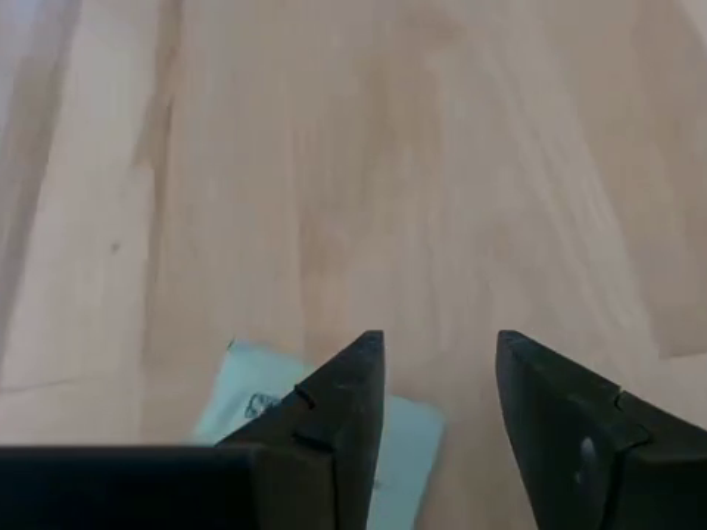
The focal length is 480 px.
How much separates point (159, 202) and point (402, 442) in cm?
11.2

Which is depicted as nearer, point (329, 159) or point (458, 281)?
point (458, 281)

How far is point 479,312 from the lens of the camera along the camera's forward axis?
129mm

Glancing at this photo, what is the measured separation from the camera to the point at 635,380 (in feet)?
0.374

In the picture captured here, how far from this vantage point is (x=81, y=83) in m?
0.200

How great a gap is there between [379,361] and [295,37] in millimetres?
148

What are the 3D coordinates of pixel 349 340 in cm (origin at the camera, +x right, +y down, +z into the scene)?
(-0.1, 2.1, 13.3)

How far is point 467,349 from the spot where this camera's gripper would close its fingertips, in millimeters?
21

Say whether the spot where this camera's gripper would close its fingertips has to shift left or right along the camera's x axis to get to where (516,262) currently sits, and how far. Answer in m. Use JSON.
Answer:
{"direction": "right", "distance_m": 0.027}

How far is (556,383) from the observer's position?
75mm

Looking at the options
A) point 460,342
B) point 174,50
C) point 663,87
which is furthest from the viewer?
point 174,50

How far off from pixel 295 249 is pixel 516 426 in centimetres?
8.5

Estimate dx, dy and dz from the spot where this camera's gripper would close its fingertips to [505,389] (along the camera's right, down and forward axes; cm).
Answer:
(1.2, 0.7, -1.1)

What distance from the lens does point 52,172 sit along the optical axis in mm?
182

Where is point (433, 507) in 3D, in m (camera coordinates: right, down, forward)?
(0.019, 0.058, 0.112)

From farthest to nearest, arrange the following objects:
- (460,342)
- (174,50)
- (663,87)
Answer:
(174,50), (663,87), (460,342)

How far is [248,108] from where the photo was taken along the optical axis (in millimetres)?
177

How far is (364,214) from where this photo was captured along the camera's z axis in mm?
149

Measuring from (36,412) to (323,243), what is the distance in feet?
0.312

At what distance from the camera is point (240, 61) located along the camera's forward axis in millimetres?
189

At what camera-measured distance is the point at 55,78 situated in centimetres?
20.4

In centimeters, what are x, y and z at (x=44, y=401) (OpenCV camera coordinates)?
(-8.9, 3.9, 14.4)

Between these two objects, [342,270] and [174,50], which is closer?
[342,270]

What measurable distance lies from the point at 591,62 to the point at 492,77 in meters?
0.034

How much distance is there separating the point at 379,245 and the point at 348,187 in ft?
0.078

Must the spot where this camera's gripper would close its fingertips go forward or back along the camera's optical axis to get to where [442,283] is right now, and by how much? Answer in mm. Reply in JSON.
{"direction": "forward", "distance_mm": 27}

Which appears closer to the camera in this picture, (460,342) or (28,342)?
(460,342)
